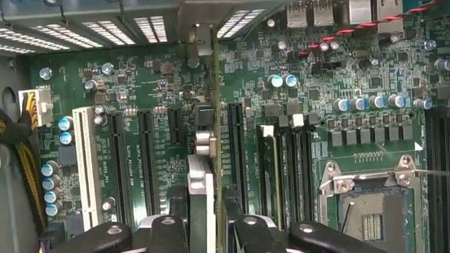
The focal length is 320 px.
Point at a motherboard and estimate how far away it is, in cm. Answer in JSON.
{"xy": [322, 117], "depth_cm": 22.7}
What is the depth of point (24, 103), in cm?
18.8
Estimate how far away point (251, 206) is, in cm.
22.6
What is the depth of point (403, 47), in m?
0.228
